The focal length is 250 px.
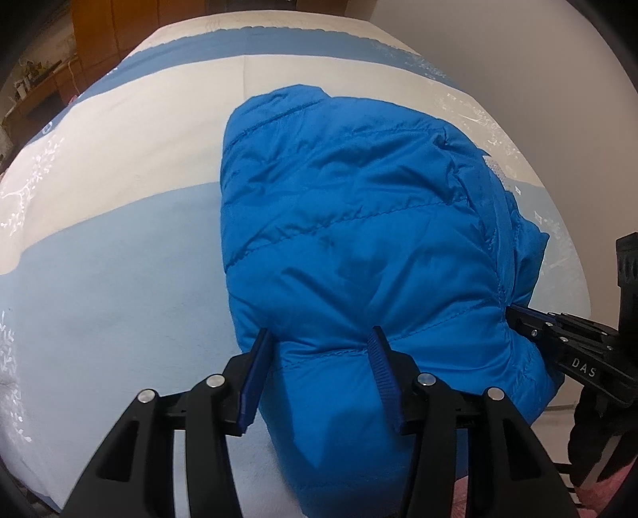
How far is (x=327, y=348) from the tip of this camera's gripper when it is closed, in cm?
1.5

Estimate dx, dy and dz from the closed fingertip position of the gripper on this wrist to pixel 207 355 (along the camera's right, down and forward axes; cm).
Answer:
(-7.4, 2.2, 1.4)

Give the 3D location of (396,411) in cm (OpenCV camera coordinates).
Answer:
(2.5, 4.6, 6.7)

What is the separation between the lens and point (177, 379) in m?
0.134

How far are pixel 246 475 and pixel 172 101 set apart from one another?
0.421m

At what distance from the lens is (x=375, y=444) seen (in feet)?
0.292

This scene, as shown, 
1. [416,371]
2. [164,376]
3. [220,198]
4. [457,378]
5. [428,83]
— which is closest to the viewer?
[416,371]

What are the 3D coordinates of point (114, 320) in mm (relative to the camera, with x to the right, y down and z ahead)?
(-157, 38, 136)

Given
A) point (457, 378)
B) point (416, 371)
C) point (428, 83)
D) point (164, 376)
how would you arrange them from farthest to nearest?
point (428, 83) > point (164, 376) > point (457, 378) > point (416, 371)

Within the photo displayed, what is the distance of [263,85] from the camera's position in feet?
0.882

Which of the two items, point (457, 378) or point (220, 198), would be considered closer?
point (457, 378)

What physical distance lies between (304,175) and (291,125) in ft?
0.172

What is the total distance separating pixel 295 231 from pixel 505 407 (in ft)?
0.417

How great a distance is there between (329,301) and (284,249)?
38 millimetres

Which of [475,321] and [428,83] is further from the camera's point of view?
[428,83]

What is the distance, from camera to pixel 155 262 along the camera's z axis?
0.160 metres

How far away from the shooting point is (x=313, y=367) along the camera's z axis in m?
0.114

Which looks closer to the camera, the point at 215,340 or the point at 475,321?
the point at 475,321

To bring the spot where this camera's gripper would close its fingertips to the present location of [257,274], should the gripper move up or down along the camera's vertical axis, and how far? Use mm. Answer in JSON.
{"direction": "up", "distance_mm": 32}

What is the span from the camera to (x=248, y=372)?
82 mm

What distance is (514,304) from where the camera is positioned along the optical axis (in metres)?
0.150

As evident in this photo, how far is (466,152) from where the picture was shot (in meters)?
0.145

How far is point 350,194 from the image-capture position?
133 millimetres

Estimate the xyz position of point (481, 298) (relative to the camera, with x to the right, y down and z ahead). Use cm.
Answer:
(9.6, 1.7, 12.1)

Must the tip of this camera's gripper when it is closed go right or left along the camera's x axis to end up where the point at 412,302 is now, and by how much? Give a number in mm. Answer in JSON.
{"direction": "right", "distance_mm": 48}

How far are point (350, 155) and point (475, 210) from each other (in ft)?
0.291

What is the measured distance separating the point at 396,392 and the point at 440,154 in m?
0.146
